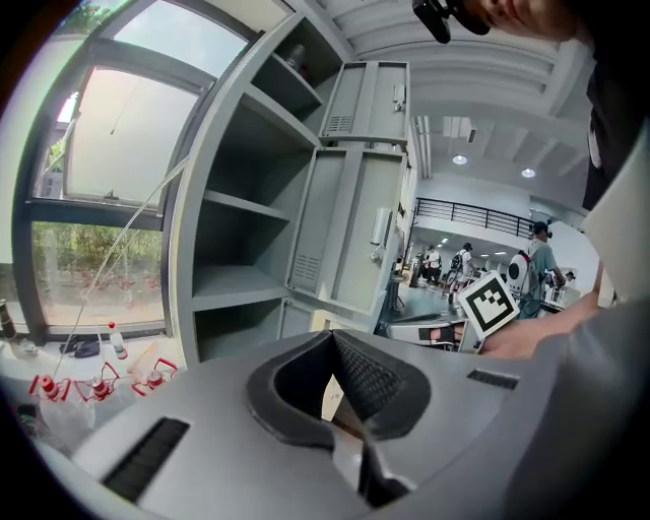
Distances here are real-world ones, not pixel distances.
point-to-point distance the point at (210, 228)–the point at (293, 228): 0.37 meters
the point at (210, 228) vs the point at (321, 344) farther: The point at (210, 228)
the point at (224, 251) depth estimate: 0.60 meters
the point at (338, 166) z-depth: 0.39 meters
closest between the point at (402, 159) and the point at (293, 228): The point at (402, 159)
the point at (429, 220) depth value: 5.57 meters
